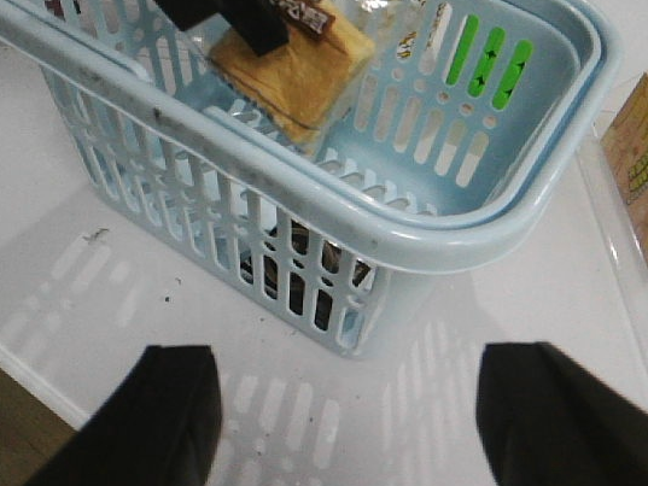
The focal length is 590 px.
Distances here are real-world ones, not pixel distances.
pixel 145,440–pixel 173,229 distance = 333 mm
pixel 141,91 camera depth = 254 mm
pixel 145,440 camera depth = 82 mm
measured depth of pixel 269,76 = 347 mm
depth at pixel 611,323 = 436 mm
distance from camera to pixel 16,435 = 1080 mm
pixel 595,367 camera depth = 414 mm
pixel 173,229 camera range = 404 mm
